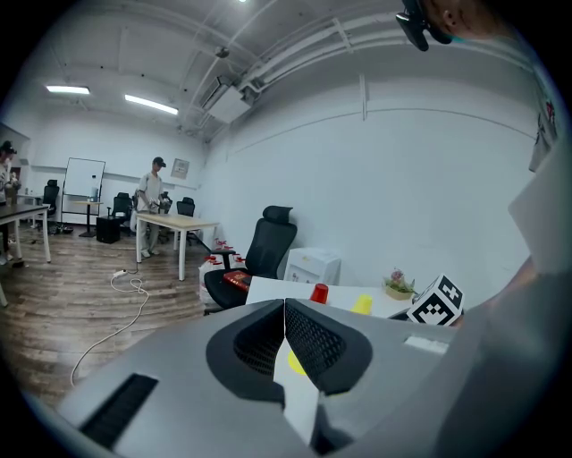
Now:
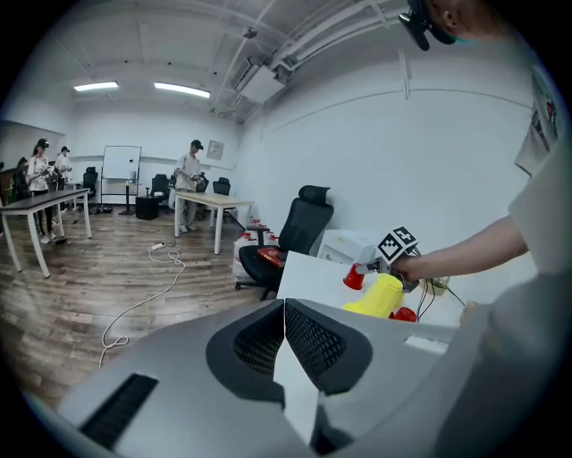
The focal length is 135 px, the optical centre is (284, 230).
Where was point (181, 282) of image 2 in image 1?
[146, 313]
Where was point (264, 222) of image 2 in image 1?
[230, 243]
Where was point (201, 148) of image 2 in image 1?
[163, 165]
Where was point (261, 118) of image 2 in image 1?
[227, 138]
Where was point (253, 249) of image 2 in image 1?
[219, 273]
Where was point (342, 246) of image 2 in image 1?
[307, 264]
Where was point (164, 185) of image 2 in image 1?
[126, 205]
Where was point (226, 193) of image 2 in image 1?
[190, 214]
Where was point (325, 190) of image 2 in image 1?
[288, 209]
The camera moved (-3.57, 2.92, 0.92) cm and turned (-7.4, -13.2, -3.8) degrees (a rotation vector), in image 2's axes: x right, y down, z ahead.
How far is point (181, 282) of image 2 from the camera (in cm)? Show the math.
Same point in image 1: (146, 313)
Lens distortion: too large to triangulate
Depth by eye ≈ 115.1 cm
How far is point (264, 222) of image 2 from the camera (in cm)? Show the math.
Same point in image 1: (230, 243)
Lens distortion: small
Corrected for the turn = (230, 243) rotated by (7.4, 13.2, 3.8) degrees = (264, 223)
Parallax in y = 223 - 222 = 1 px, too small to triangulate
Depth by eye ≈ 228.0 cm
